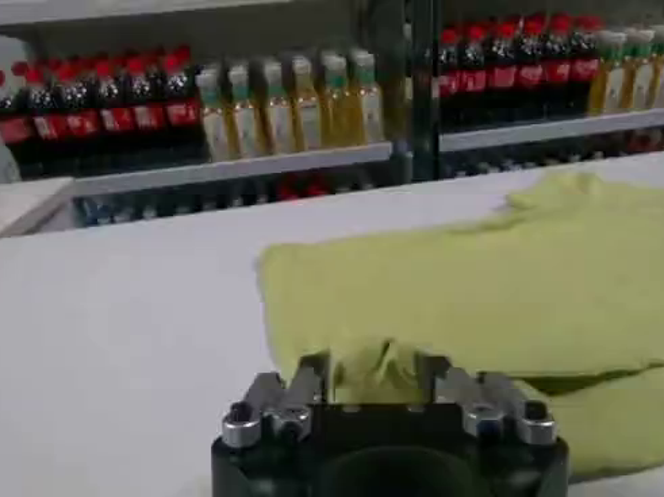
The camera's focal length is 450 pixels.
Does the spot at pixel x=198, y=51 sit beyond the 500 millimeters mark from the camera? True or false? true
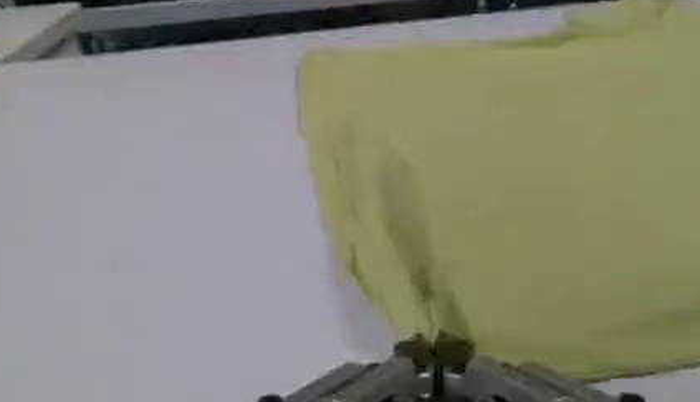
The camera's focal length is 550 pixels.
Does the fabric at x=614, y=184 sit beyond the 200 millimeters mark from the camera? True or false? true
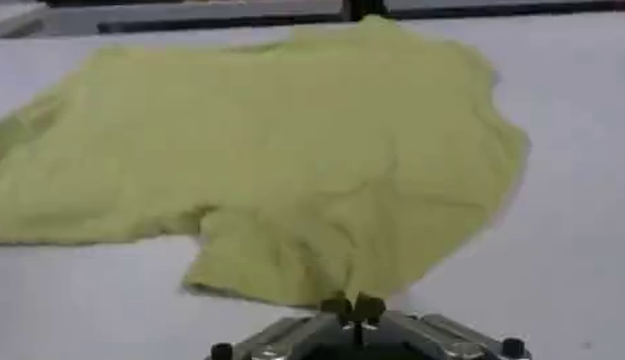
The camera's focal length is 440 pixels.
Does the shirt at x=299, y=159 sit beyond the 200 millimeters mark from the camera? True or false? true
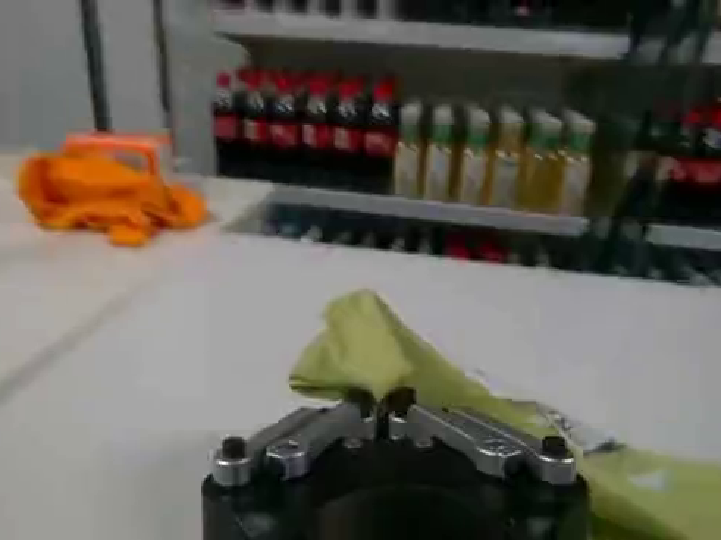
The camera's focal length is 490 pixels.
Does the spot at pixel x=237, y=385 sit beyond the 200 millimeters mark from the camera? True or false? true
